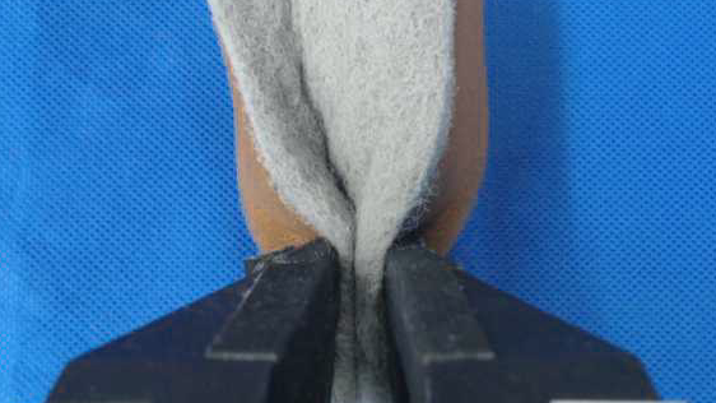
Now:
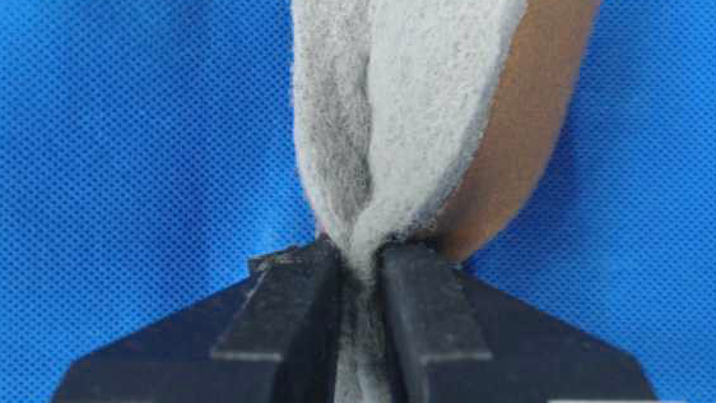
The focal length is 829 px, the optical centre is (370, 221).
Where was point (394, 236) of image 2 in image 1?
moved
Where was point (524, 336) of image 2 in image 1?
on the gripper
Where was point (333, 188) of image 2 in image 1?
moved
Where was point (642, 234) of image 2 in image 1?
hidden
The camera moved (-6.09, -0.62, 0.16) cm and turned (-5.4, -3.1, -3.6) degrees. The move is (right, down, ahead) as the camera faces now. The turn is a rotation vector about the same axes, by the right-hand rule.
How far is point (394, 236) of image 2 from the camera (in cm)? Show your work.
In image 1: it moved, so can't triangulate
Depth by eye ≈ 14.9 cm
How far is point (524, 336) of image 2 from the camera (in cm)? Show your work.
In image 1: it moves with the camera, so can't triangulate
Depth by eye ≈ 9.3 cm
